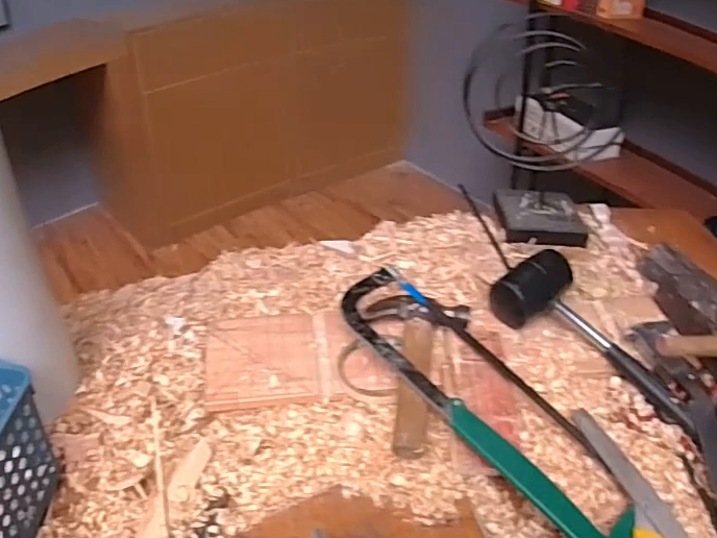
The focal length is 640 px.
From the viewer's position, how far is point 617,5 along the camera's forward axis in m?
1.358

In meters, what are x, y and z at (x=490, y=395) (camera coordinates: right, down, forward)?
(0.121, 0.112, 0.567)

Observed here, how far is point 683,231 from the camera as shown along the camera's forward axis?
0.916 m

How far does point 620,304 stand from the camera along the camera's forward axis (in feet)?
2.323

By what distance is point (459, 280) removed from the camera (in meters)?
0.742

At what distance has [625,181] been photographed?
4.765 ft

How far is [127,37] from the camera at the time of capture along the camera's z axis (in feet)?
5.931

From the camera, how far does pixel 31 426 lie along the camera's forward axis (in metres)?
0.454

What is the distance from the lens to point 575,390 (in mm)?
590

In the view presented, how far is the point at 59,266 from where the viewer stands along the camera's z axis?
82.10 inches
